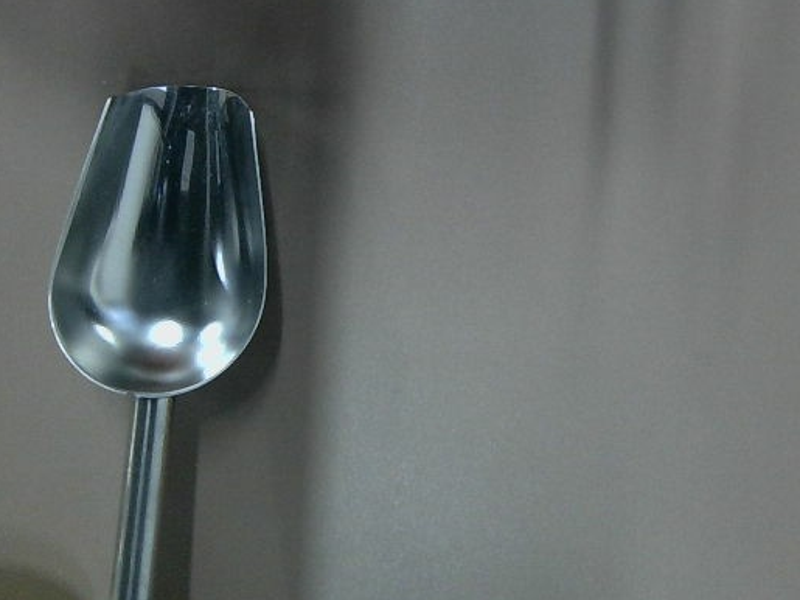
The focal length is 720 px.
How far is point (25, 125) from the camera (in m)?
0.36
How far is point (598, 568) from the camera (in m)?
0.36
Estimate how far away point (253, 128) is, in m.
0.35
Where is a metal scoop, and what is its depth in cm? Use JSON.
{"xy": [157, 285], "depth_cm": 33.3}
